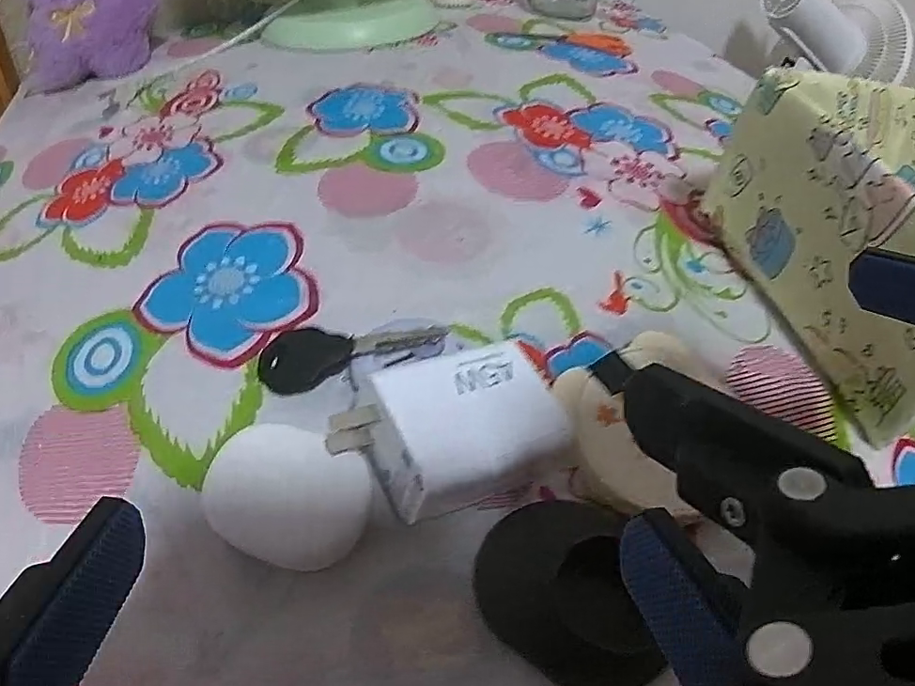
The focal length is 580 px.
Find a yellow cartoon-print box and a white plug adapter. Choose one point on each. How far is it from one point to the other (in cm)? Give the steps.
Yellow cartoon-print box: pixel (833, 166), depth ≈ 17.4 cm
White plug adapter: pixel (453, 429), depth ≈ 16.7 cm
Difference across the image ≈ 19.0 cm
Depth difference = 17.4 - 16.7 = 0.7 cm
Straight-line distance = √(difference across the image² + depth difference²) = √(19.0² + 0.7²) = 19.0 cm
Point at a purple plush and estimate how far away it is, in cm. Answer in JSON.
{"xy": [92, 1], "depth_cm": 40.5}
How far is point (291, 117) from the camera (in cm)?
36.9
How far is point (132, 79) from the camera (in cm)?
45.0
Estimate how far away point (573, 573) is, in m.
0.159
